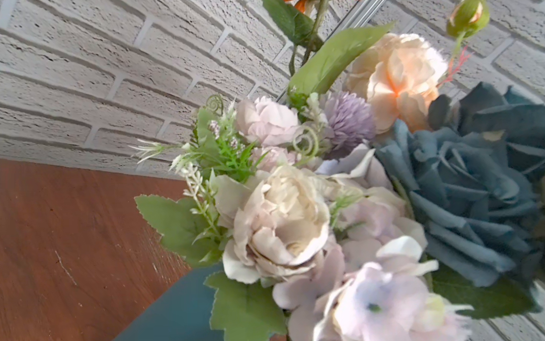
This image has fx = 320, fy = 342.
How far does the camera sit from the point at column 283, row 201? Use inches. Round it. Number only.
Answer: 6
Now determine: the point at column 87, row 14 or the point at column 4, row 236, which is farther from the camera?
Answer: point at column 87, row 14
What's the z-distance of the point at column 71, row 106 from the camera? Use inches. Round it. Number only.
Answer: 18
